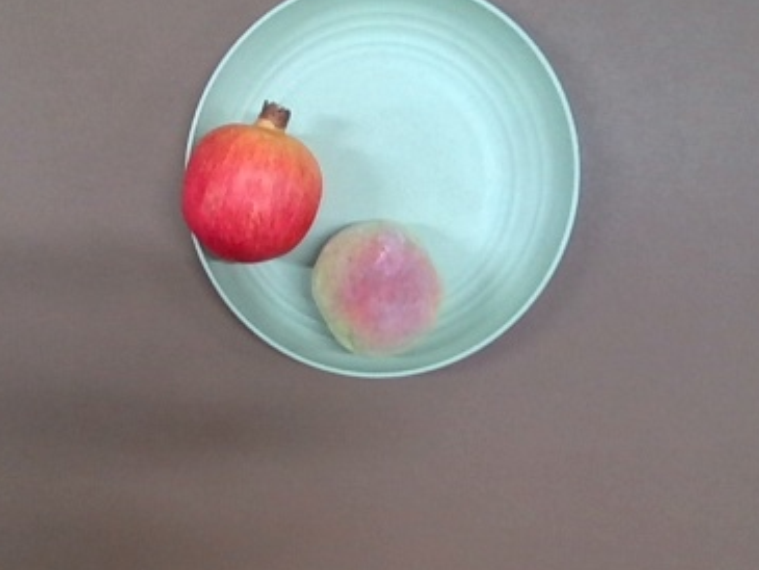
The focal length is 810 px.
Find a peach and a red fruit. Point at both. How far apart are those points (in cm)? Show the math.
Peach: at (375, 275), depth ≈ 44.4 cm
Red fruit: at (250, 179), depth ≈ 43.8 cm
Gap in the image plane ≈ 8.6 cm
Depth gap = 44.4 − 43.8 = 0.6 cm
Total distance = √(gap in the image plane² + depth gap²) = √(8.6² + 0.6²) = 8.6 cm
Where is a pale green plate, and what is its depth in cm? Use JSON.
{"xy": [431, 109], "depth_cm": 46.6}
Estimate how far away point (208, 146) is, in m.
0.449
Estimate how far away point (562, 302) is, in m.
0.486
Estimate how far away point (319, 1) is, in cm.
44.4
